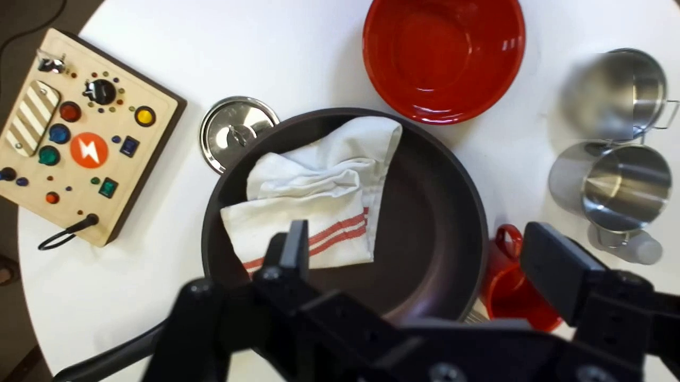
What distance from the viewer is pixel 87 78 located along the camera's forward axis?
42.1cm

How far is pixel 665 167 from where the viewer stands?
0.392 m

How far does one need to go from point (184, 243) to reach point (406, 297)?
280 mm

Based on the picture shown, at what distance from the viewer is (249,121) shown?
44.8 centimetres

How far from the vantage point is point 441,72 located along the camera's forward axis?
43.7 centimetres

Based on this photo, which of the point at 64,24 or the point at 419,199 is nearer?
the point at 419,199

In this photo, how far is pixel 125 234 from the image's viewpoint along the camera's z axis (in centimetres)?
47.5

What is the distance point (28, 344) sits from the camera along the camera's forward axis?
138.1cm

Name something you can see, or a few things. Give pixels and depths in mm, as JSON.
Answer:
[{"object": "towel", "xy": [319, 180], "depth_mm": 398}]

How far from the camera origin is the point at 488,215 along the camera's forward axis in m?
0.472

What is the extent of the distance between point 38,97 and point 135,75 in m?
0.110

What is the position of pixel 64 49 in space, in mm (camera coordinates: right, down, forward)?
(-294, -152, 416)

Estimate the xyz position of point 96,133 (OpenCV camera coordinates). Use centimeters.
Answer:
(-26.9, -6.5, 43.1)

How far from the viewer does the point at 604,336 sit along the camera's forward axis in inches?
3.39

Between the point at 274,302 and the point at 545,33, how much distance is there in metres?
0.464

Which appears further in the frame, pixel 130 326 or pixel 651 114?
pixel 130 326

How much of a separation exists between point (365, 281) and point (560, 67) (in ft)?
1.102

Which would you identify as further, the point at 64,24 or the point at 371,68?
the point at 64,24
